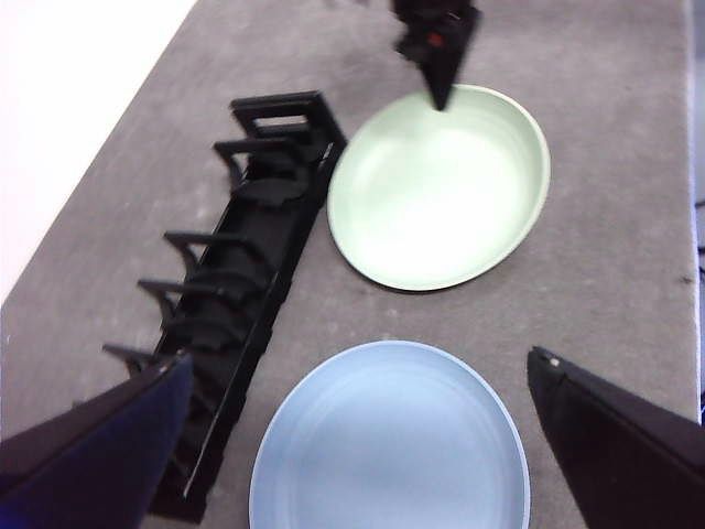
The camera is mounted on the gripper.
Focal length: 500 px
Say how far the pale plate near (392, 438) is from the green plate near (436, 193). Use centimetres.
22.9 cm.
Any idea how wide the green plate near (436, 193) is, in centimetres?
20.5 cm.
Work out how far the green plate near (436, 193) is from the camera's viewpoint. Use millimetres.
477 mm.
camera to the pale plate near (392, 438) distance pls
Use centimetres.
36.9 cm.
